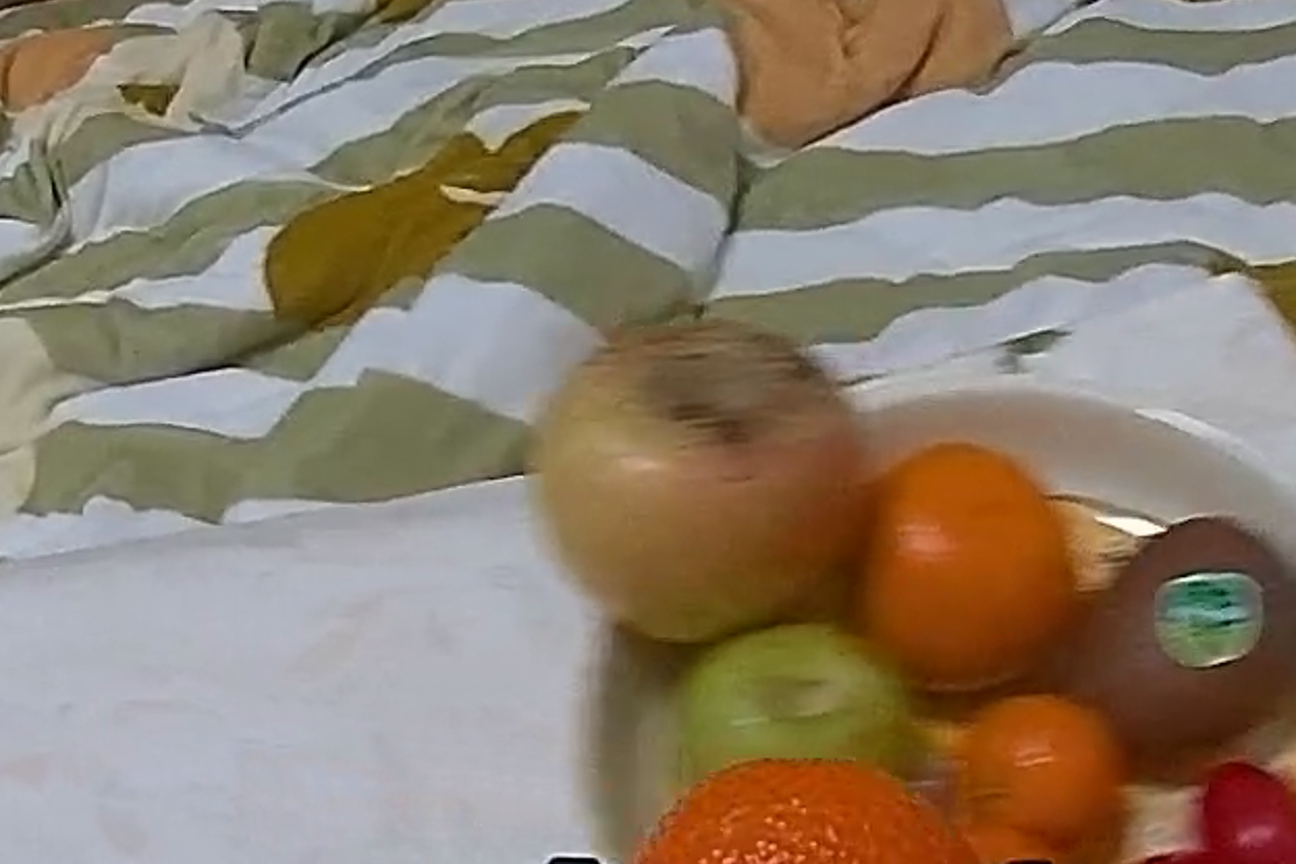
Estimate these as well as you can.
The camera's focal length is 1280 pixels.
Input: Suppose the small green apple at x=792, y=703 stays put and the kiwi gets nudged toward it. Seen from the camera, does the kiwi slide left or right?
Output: left
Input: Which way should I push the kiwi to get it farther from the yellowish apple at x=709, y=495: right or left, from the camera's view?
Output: right
